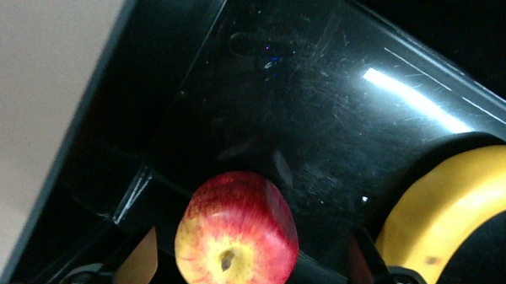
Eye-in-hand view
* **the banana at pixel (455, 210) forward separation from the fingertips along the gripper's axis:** 1.1 in.
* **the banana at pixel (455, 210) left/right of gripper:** Right.
